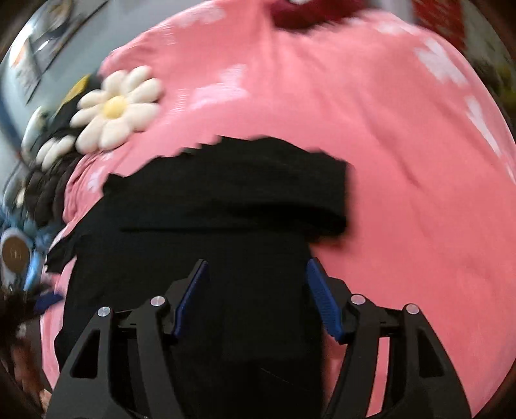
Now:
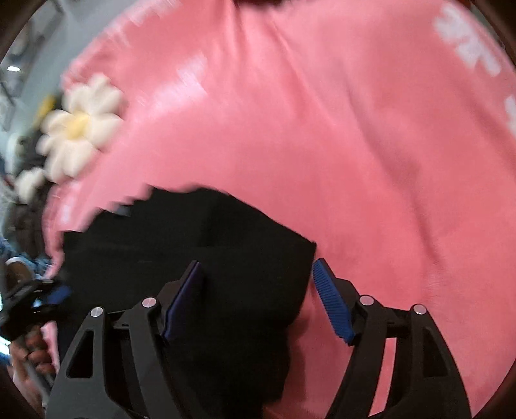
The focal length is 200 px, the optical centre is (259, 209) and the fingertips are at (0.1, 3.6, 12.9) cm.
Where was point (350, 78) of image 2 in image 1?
[361, 92]
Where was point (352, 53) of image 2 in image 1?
[363, 76]
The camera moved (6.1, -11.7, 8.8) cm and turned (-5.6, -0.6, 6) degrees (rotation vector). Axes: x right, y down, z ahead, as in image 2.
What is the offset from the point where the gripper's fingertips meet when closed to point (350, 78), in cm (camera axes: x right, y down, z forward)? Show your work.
Same point in image 1: (361, 92)
Lens distortion: too large to triangulate
Depth ≈ 18.7 cm
Right of the camera ≈ 11.3 cm
Down from the camera ≈ -16.2 cm
From the fingertips = (right, down, depth) - fingertips = (11.3, -16.2, 18.7) - (0.1, 3.6, 12.9) = (11.2, -19.8, 5.8) cm
Between the fingers? no
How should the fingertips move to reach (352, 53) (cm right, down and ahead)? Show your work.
Same point in image 1: (363, 76)
Lens distortion: too large to triangulate
Depth ≈ 17.1 cm
Right of the camera ≈ 11.8 cm
Down from the camera ≈ -19.5 cm
From the fingertips = (right, down, depth) - fingertips = (11.8, -19.5, 17.1) - (0.1, 3.6, 12.9) = (11.7, -23.1, 4.2) cm
Between the fingers? no
